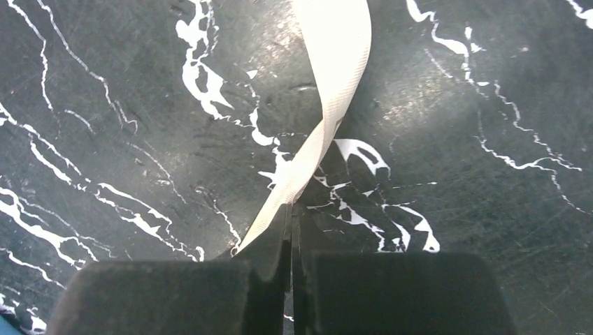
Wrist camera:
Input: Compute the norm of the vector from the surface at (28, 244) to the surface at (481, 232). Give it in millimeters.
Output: 268mm
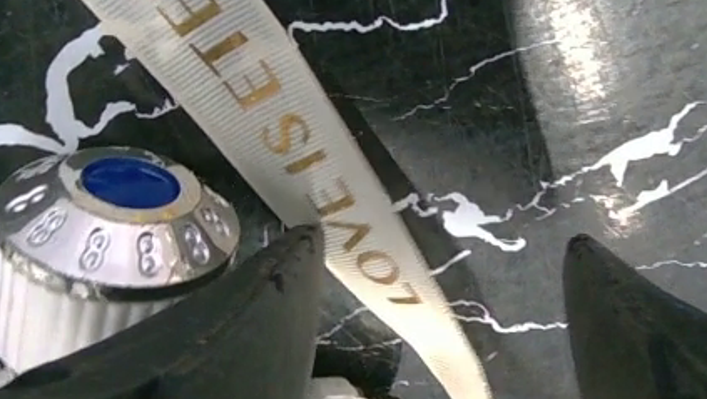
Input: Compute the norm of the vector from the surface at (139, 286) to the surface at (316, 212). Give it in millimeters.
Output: 46mm
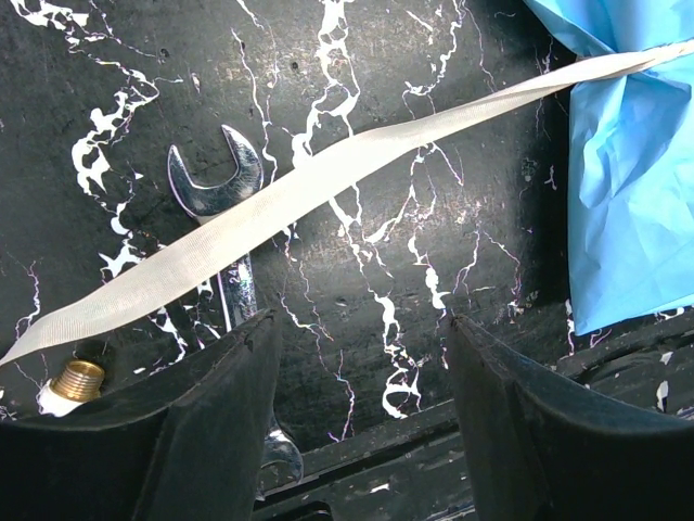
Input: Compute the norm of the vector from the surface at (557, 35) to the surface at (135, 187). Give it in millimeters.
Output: 237mm
